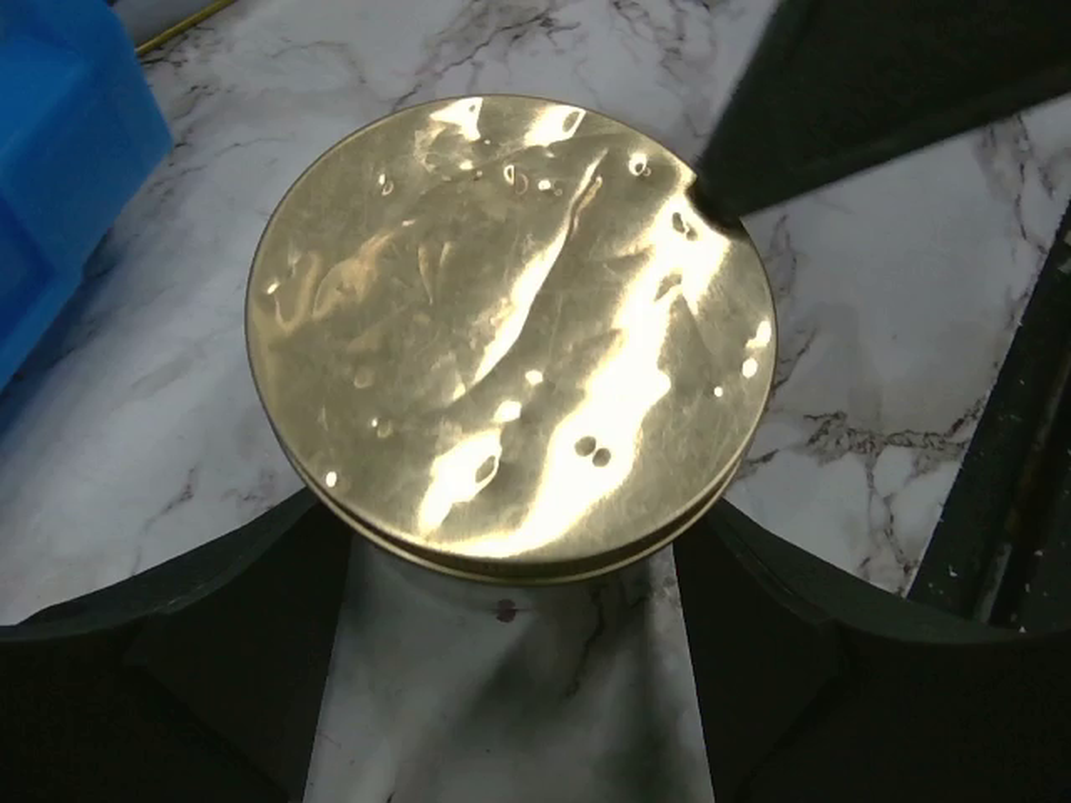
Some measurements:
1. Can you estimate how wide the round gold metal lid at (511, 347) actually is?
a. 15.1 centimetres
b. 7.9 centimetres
b
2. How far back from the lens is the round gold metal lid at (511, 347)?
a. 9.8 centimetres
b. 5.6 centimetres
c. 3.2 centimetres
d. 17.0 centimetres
a
